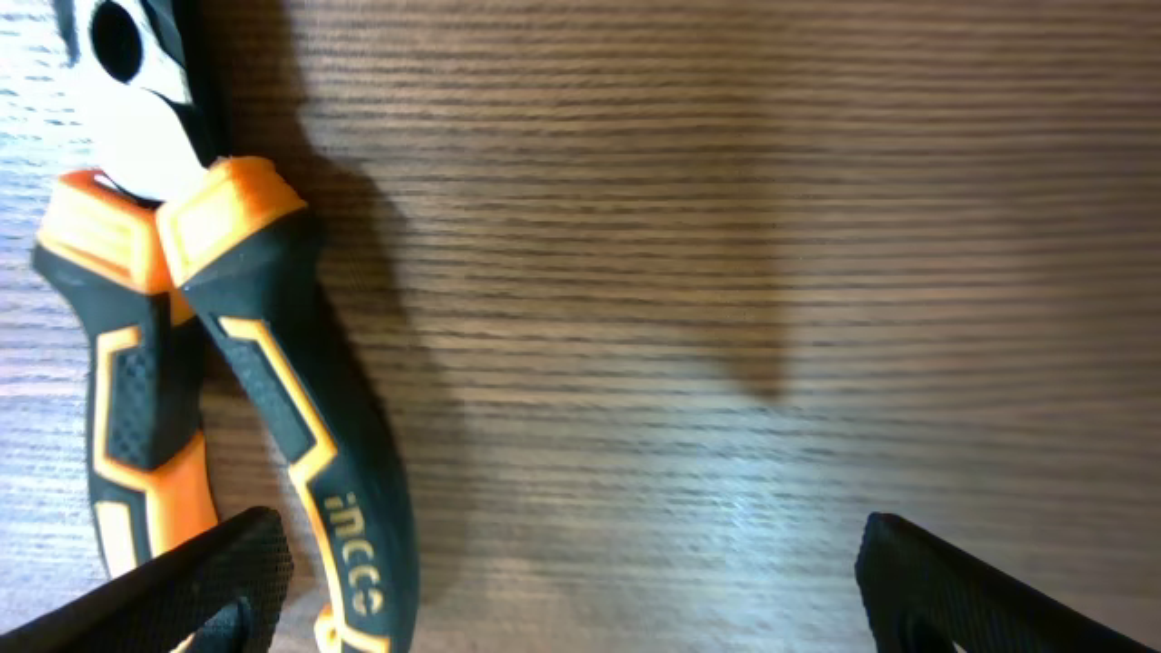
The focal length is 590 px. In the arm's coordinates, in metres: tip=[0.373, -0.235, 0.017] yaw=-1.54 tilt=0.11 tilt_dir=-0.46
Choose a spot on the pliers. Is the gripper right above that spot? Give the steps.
Pliers: at (178, 238)
Going straight down, the gripper lands at: (568, 450)
Gap right in the image ≈ -0.060 m
Gap up in the image ≈ 0.047 m
Image right, in the arm's axes = (cos(yaw), sin(yaw)) = (cos(-1.54), sin(-1.54)) = (0.031, -1.000)
Image up, in the arm's axes = (-sin(yaw), cos(yaw)) = (1.000, 0.031)
Move = gap right * image right + gap up * image up = -0.060 * (0.031, -1.000) + 0.047 * (1.000, 0.031) = (0.045, 0.061) m
Target = tip + move = (0.373, -0.235) + (0.045, 0.061) = (0.418, -0.174) m
Length of the move = sqrt(0.045^2 + 0.061^2) = 0.076 m
Lined up (within 0.02 m)? 0.076 >= 0.02, so no
